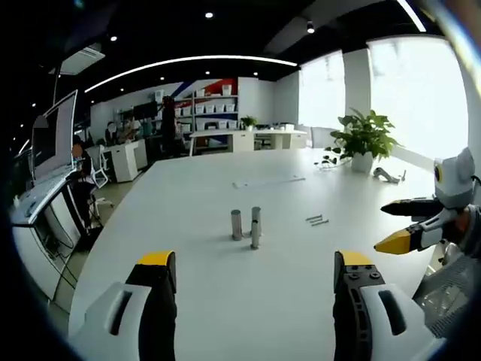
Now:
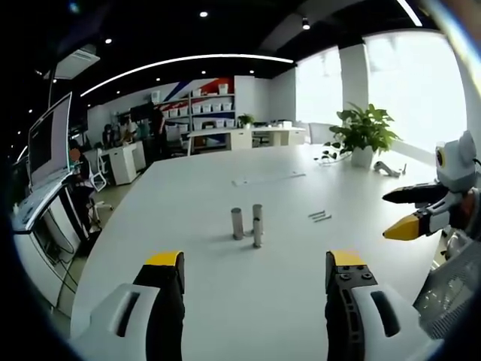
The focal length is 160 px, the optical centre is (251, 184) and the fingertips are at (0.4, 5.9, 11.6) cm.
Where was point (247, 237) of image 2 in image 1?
[246, 238]
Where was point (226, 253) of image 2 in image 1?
[225, 253]
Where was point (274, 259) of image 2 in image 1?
[272, 260]
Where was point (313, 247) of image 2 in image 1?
[311, 249]
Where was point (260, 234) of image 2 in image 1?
[258, 236]
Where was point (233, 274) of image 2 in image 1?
[231, 273]
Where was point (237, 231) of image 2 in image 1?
[236, 232]
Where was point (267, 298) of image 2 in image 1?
[263, 297]
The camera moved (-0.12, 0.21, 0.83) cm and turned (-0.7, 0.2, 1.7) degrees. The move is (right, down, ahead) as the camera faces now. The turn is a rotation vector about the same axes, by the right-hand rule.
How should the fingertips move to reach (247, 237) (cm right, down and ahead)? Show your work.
Same point in image 1: (246, 238)
Lens distortion: small
Corrected for the turn = (246, 238) rotated by (0.7, -0.2, -1.7) degrees = (247, 236)
Shift in y = 236 - 237 = -1 px, too small to triangulate
Depth by eye ≈ 31.2 cm
Right of the camera ≈ -0.8 cm
Down from the camera ≈ 10.8 cm
From the fingertips = (right, down, depth) - fingertips = (-0.8, 10.8, 31.2) - (0.4, 5.9, 11.6) = (-1.2, 4.9, 19.6) cm
Would the fingertips close on that exact spot? no
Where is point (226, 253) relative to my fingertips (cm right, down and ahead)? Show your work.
Same point in image 1: (225, 253)
Lens distortion: small
Corrected for the turn = (225, 253) rotated by (0.7, -0.2, -1.7) degrees = (227, 251)
Shift in y = 251 - 253 = -2 px, too small to triangulate
Depth by eye ≈ 27.1 cm
Right of the camera ≈ -4.6 cm
Down from the camera ≈ 12.8 cm
From the fingertips = (right, down, depth) - fingertips = (-4.6, 12.8, 27.1) - (0.4, 5.9, 11.6) = (-5.0, 6.9, 15.5) cm
Would the fingertips close on that exact spot? no
